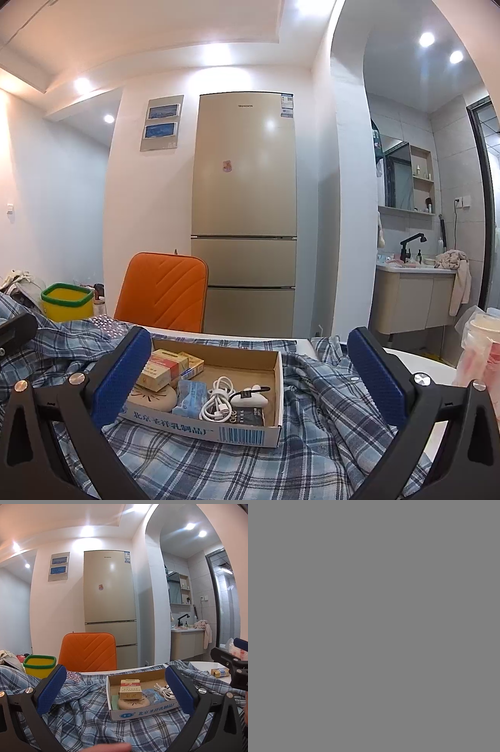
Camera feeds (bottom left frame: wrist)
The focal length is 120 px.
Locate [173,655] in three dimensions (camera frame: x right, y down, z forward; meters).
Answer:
(0.703, 0.381, 1.517)

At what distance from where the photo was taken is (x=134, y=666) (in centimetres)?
122.3

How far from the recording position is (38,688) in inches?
2.32

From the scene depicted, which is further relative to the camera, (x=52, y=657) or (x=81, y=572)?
(x=81, y=572)

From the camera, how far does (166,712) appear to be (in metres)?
0.225

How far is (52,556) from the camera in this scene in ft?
4.500

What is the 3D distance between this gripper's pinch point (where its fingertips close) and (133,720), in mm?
196

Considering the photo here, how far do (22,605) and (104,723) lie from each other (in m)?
3.545

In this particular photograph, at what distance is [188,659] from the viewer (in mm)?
1982

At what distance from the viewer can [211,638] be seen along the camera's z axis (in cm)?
152.1

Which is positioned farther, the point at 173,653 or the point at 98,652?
the point at 173,653

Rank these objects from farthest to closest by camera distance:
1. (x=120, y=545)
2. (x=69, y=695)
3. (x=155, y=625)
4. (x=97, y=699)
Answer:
1. (x=120, y=545)
2. (x=155, y=625)
3. (x=97, y=699)
4. (x=69, y=695)

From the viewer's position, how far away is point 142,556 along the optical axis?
1459mm

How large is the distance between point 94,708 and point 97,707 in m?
0.010

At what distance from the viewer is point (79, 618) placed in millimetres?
1544

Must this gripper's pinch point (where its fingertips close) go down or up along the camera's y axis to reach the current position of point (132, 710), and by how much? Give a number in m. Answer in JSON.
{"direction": "down", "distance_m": 0.141}

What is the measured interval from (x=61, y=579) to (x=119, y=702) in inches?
69.17

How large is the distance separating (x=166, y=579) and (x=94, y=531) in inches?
54.90

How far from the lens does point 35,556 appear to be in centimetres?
149.0

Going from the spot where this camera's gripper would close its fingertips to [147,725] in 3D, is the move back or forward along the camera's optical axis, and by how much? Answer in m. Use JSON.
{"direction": "forward", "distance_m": 0.061}

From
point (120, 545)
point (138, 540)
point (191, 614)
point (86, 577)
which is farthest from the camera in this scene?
point (191, 614)

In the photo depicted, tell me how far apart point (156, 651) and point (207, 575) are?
1711 mm

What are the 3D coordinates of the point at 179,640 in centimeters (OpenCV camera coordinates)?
(74.4, 16.3, 143.2)

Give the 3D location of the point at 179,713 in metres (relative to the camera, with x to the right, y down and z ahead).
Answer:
(0.144, 0.211, 0.213)

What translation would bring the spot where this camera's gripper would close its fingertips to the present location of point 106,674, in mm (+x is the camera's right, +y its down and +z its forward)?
(-65, 165, 355)

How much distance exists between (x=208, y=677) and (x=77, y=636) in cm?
67.2
